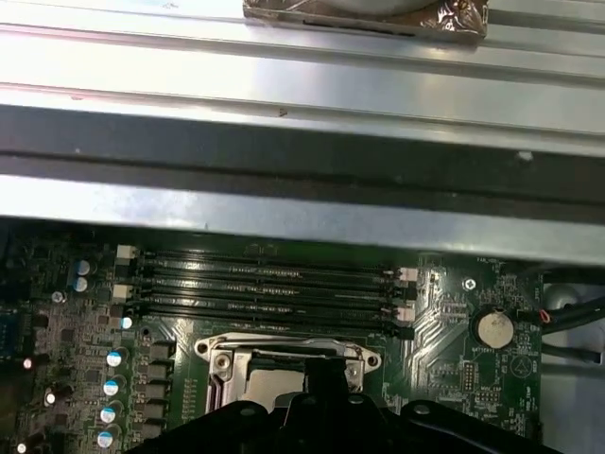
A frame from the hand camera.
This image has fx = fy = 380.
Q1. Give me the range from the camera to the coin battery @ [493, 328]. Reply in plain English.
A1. Somewhere near 20.4 cm.

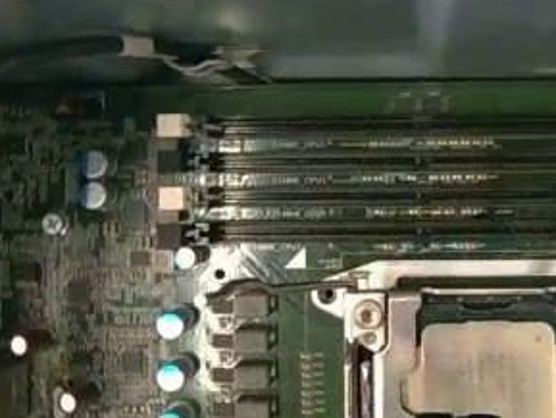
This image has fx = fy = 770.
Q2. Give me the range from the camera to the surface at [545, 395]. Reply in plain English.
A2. Somewhere near 21.1 cm.

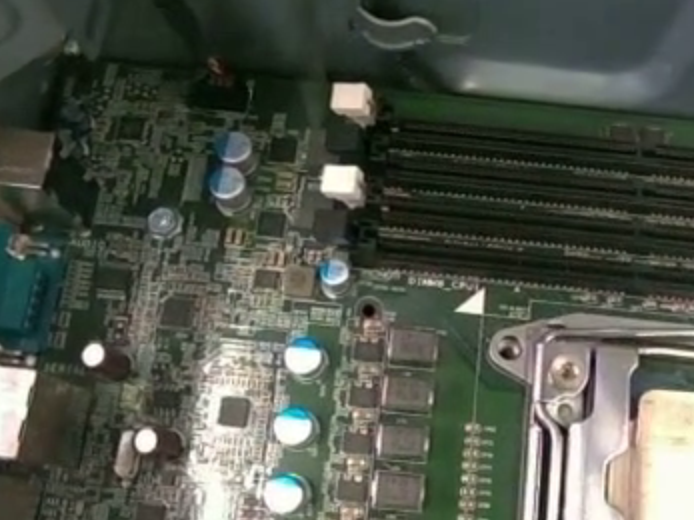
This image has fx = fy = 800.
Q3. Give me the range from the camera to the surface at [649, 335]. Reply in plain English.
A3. Somewhere near 17.0 cm.

